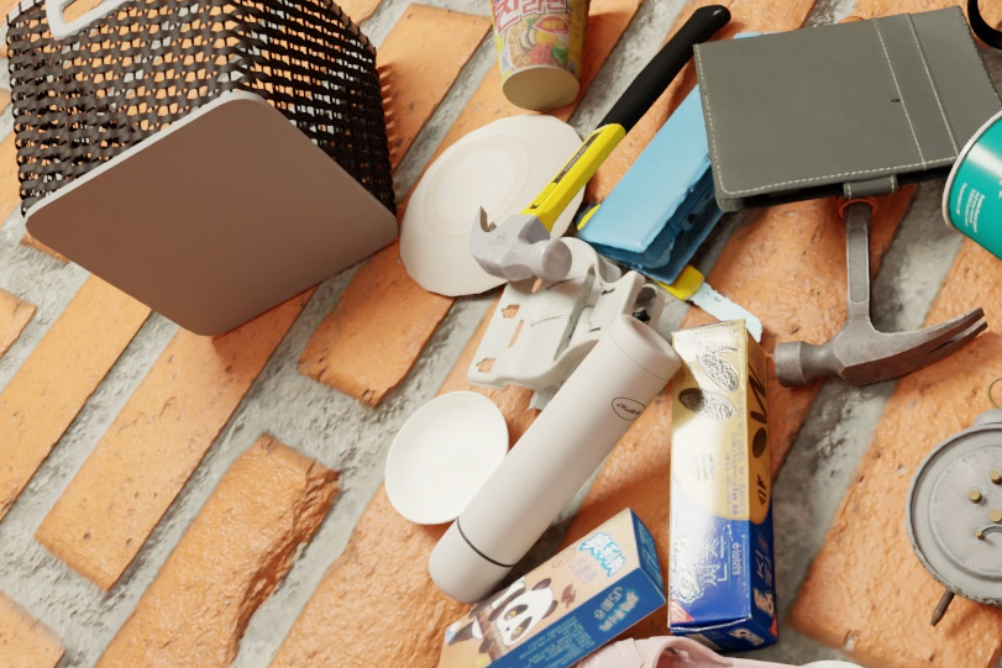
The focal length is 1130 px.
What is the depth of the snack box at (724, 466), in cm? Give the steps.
Edges: (724, 321), (724, 651)
Actual span parallel to the image plane: about 21.3 cm
Span in the image = 651 - 321 = 330 px
Depth = focal length * actual span / span in the image = 1130 * 21.3 / 330 = 72.9 cm
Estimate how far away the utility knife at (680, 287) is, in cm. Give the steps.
Edges: (583, 216), (762, 334)
Actual span parallel to the image plane: about 16.3 cm
Span in the image = sqrt((762 - 583)^2 + (334 - 216)^2) = 214 px
Depth = focal length * actual span / span in the image = 1130 * 16.3 / 214 = 86.1 cm
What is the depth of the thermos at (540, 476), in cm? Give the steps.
Edges: (659, 333), (447, 596)
Actual span parallel to the image plane: about 22.7 cm
Span in the image = sqrt((659 - 447)^2 + (596 - 333)^2) = 338 px
Depth = focal length * actual span / span in the image = 1130 * 22.7 / 338 = 75.9 cm
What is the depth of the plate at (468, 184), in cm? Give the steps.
Edges: (532, 113), (431, 292)
Actual span parallel to the image plane: about 17.7 cm
Span in the image = sqrt((532 - 431)^2 + (292 - 113)^2) = 206 px
Depth = focal length * actual span / span in the image = 1130 * 17.7 / 206 = 97.1 cm
